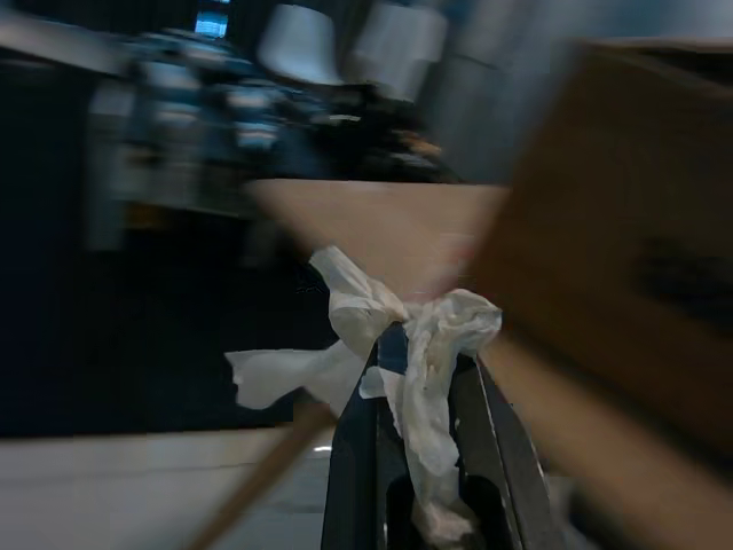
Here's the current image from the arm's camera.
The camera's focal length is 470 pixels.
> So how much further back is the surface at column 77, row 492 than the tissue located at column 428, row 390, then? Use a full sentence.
Depth-wise, the surface at column 77, row 492 exceeds the tissue located at column 428, row 390 by 71.9 centimetres.
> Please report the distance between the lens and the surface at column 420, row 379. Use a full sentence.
The depth of the surface at column 420, row 379 is 7.7 centimetres.
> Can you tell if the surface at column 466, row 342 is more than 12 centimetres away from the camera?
no
